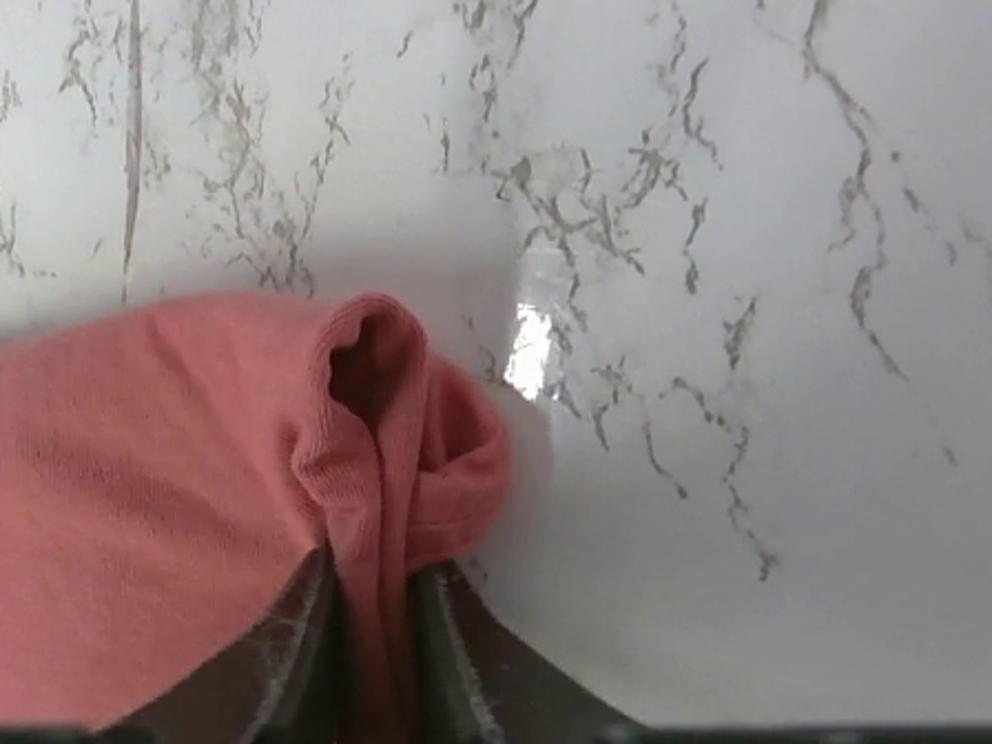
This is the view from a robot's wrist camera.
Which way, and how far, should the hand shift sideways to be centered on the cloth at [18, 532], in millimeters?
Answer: Left 72 mm
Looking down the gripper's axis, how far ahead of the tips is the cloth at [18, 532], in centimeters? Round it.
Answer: About 2 cm
